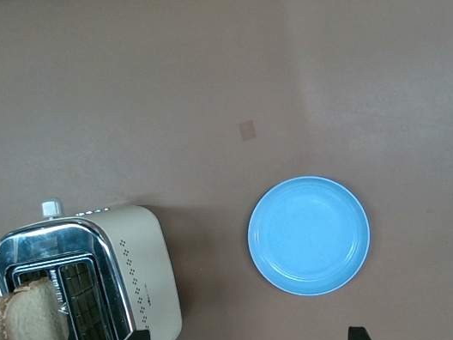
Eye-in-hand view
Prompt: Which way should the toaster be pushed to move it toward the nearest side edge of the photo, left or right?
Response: left

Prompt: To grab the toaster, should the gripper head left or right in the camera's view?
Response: left

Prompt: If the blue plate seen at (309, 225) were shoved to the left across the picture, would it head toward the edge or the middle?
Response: the middle

